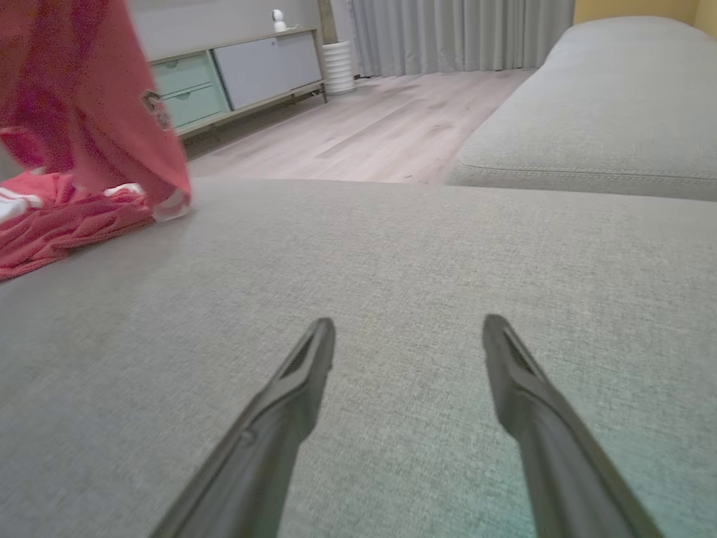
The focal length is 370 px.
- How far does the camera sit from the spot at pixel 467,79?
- The camera depth at the spot at pixel 467,79 is 2962 mm.
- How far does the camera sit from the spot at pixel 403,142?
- The camera depth at the spot at pixel 403,142 is 1805 mm.
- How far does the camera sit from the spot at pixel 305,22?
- The camera depth at the spot at pixel 305,22 is 3083 mm.
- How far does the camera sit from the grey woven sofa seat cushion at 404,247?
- The camera depth at the grey woven sofa seat cushion at 404,247 is 244 mm.
